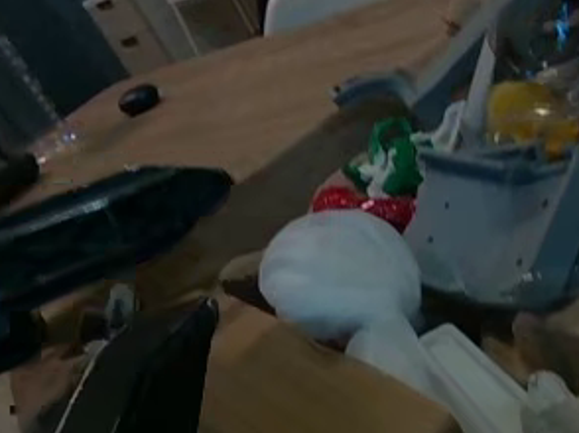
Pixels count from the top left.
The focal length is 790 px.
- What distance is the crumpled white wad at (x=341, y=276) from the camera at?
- Around 20.6 centimetres.
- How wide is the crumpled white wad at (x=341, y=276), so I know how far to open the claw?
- Around 4.4 centimetres, I'd say.
